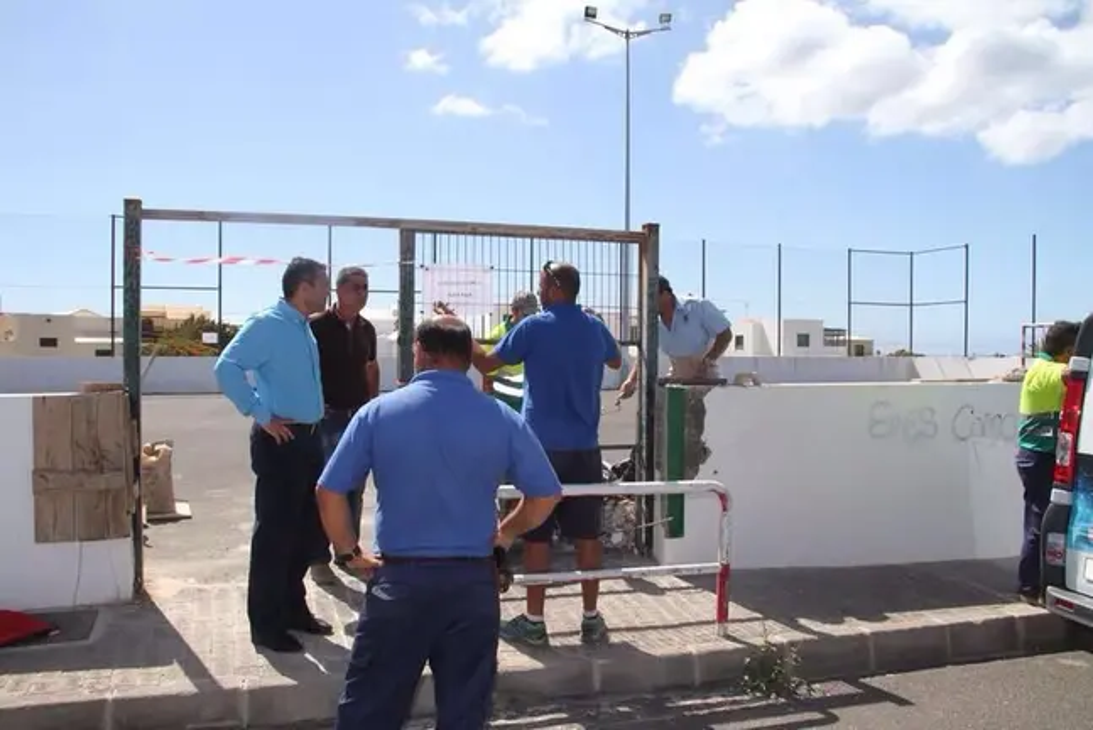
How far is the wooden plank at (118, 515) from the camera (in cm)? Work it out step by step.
Edge pixels: (120, 489), (116, 538)
Actual span: about 27.1 cm
Apparent span = sqrt((120 - 116)^2 + (538 - 489)^2) = 49 px
Focal length: about 980 px
Distance = focal length * actual span / apparent span = 980 * 27.1 / 49 = 542.0 cm
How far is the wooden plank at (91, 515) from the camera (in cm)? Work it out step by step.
Edge pixels: (91, 491), (93, 540)
Actual span: about 27.3 cm
Apparent span = sqrt((93 - 91)^2 + (540 - 491)^2) = 49 px
Distance = focal length * actual span / apparent span = 980 * 27.3 / 49 = 546.0 cm
